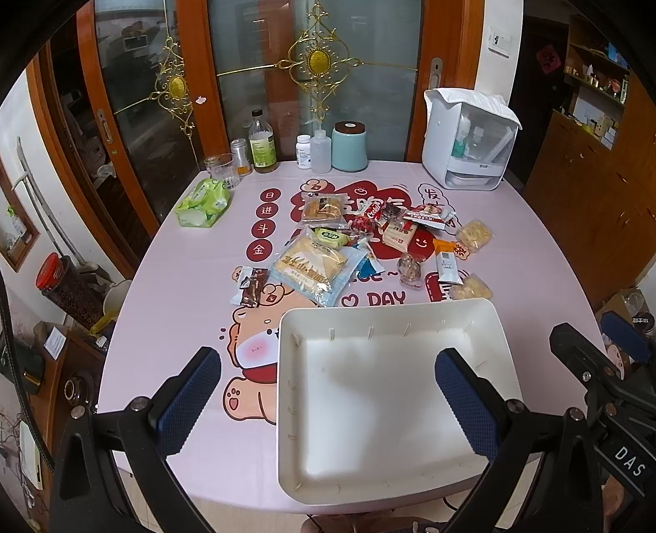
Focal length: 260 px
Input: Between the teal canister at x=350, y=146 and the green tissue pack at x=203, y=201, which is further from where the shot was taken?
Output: the teal canister
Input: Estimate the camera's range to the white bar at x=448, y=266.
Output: around 456 mm
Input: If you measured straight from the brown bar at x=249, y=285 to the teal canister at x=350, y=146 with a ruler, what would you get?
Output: around 479 mm
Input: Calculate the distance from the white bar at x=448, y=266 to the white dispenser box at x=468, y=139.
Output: around 413 mm
